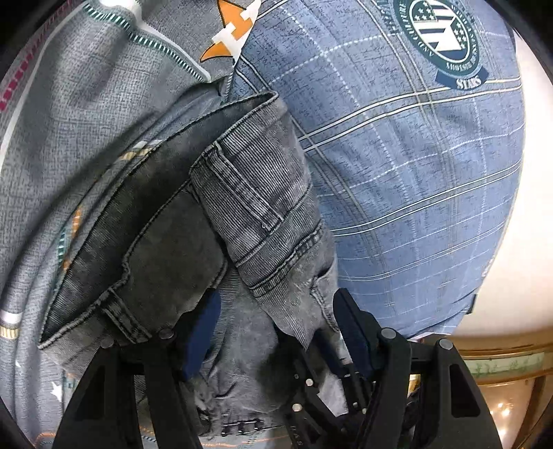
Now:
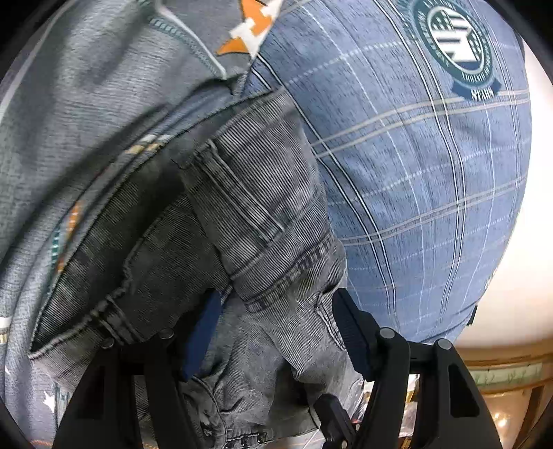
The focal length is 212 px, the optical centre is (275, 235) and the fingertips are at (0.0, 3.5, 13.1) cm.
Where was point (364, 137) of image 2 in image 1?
[348, 130]
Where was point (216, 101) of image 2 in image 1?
[203, 103]
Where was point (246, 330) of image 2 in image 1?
[237, 317]
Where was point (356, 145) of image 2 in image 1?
[340, 138]
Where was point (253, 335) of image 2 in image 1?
[245, 323]
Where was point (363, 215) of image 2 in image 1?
[351, 205]
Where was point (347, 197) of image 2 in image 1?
[335, 189]
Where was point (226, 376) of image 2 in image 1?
[219, 362]
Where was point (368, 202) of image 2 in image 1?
[356, 193]
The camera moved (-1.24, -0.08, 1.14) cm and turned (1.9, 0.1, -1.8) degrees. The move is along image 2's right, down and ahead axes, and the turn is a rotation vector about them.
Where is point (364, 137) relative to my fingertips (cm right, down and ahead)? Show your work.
Match in image 1: (348, 130)
Lens distortion: too large to triangulate
Estimated depth: about 19.7 cm
Right of the camera: about 9.7 cm
Down from the camera: about -10.6 cm
From the fingertips = (right, down, depth) - fingertips = (9.7, -10.6, 19.7) - (0.0, 3.5, 13.1) = (9.7, -14.1, 6.6) cm
Between the fingers? no
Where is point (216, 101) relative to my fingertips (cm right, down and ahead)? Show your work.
Match in image 1: (203, 103)
Lens distortion: too large to triangulate
Estimated depth: about 16.4 cm
Right of the camera: about -5.5 cm
Down from the camera: about -12.6 cm
From the fingertips = (right, down, depth) - fingertips = (-5.5, -12.6, 16.4) - (0.0, 3.5, 13.1) = (-5.5, -16.1, 3.3) cm
Between the fingers? no
